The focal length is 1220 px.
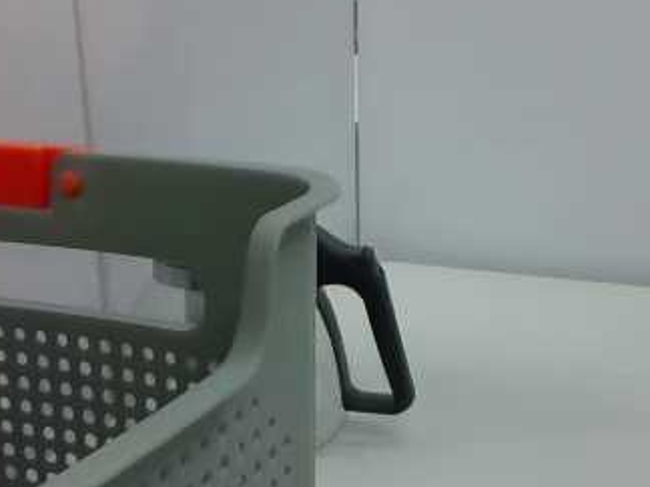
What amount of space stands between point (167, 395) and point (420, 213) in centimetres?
56.8

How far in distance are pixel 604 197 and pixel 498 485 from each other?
1.287ft

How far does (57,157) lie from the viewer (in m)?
0.455

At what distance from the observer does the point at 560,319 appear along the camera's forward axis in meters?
0.836

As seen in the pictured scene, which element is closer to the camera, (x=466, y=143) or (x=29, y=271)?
(x=29, y=271)

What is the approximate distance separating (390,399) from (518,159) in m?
0.359

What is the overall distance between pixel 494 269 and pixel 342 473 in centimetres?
40.2

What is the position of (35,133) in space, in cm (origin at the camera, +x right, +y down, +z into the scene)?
(-14.5, -5.5, 61.9)

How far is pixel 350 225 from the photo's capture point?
1.010 metres

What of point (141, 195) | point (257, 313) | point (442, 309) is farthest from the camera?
point (442, 309)

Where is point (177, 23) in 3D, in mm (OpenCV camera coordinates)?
(-87, -129, 732)

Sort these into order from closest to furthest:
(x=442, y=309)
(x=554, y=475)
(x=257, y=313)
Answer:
(x=257, y=313) → (x=554, y=475) → (x=442, y=309)

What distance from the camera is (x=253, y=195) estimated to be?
413mm

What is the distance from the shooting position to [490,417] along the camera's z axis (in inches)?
26.54

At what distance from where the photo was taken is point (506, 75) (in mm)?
942

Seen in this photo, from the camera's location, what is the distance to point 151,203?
43.7 centimetres

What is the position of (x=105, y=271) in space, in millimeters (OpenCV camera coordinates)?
(-122, 16, 678)

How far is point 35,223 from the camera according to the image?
0.461 meters

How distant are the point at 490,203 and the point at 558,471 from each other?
39.1cm

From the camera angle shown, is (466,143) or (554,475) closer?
(554,475)

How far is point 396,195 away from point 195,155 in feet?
0.904

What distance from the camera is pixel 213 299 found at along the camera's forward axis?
1.424 feet

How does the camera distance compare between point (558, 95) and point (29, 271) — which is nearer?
point (29, 271)
